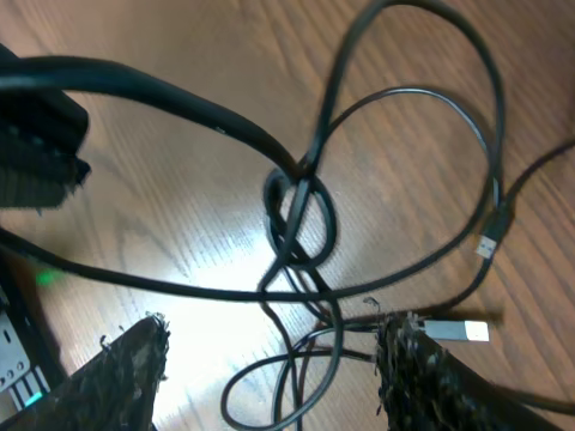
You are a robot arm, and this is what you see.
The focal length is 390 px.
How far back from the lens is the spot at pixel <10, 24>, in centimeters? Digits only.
42.2
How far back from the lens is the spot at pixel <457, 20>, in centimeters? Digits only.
27.9
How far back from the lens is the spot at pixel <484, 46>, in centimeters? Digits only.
27.5
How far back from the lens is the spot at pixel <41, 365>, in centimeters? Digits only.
40.2
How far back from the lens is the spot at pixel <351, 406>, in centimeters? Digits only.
31.3
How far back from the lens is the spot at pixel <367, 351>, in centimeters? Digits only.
30.8
